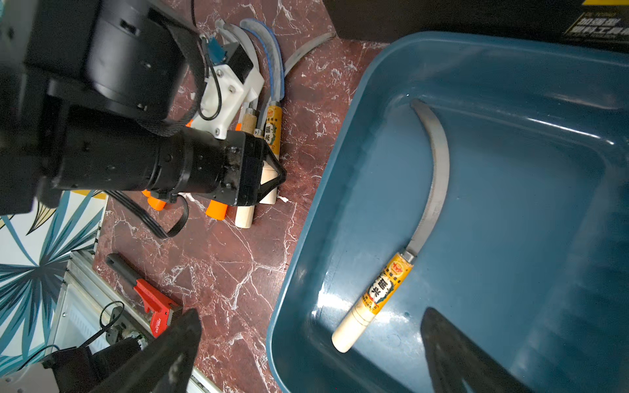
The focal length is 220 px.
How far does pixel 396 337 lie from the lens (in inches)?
9.92

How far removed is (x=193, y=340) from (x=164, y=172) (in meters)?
0.12

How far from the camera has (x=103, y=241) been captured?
48.6 centimetres

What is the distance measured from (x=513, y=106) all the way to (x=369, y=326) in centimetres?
26.2

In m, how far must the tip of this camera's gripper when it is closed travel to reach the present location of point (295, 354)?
0.21

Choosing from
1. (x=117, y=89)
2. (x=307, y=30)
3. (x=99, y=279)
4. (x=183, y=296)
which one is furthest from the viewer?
(x=99, y=279)

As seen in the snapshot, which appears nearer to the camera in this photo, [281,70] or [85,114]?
[85,114]

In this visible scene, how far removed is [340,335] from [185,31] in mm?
290

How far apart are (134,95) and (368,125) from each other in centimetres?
21.1

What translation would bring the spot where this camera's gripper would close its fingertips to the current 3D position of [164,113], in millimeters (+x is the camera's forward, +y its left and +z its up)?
(47, 93, 99)

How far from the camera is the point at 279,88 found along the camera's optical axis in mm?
311

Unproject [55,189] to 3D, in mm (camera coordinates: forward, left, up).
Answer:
(129, 148, 2)

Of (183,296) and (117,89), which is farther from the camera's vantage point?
(183,296)

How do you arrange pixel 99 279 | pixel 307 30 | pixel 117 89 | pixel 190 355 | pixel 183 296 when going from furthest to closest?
pixel 99 279
pixel 183 296
pixel 307 30
pixel 117 89
pixel 190 355

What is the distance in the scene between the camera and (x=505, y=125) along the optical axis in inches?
8.70

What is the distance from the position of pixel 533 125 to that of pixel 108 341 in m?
0.74

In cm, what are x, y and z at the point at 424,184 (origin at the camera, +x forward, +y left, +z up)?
(24.7, -12.9, 0.9)

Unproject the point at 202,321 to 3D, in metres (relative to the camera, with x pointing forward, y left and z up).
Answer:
(0.368, 0.176, -0.199)

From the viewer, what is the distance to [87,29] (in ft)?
0.34

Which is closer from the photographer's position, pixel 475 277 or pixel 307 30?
pixel 475 277

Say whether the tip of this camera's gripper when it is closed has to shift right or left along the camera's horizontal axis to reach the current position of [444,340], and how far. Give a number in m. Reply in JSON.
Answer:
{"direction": "right", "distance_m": 0.049}

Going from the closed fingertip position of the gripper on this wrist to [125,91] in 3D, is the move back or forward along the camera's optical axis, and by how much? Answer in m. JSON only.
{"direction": "forward", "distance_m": 0.025}

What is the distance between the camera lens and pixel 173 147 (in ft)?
0.56

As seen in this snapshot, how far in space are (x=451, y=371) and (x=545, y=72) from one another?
0.22 m

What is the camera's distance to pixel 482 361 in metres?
0.07

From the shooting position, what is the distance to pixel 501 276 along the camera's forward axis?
218mm

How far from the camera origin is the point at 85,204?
52.3 cm
